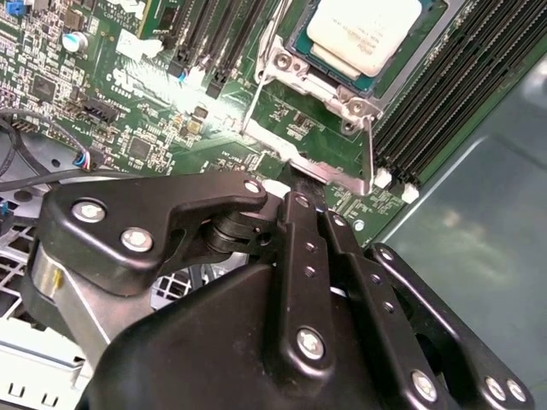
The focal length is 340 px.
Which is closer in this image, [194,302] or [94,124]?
[194,302]

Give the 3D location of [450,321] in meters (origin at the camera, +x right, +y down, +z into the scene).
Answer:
(0.053, 0.035, 0.099)

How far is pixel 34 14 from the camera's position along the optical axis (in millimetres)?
167

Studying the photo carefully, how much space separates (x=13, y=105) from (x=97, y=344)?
19.1 centimetres

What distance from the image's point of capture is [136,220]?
0.245 ft

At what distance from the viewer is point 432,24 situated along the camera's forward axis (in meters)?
0.16

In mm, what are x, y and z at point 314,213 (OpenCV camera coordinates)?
(16, 4, 123)

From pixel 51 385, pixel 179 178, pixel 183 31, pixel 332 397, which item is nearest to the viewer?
pixel 332 397

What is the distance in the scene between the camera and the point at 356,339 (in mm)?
80

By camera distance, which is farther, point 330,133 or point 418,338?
point 330,133

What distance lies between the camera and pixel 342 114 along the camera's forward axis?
0.610ft

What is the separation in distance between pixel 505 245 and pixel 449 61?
95 mm

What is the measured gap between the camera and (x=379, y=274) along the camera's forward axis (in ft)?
0.33

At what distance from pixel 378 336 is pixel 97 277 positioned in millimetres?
60

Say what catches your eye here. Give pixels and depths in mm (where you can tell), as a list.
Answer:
- thin wire lever (255, 99)
- cpu cover (342, 95): 180 mm

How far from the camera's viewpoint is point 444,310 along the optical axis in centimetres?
10.4

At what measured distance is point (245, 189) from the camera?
0.11m

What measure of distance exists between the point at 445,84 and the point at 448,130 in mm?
27
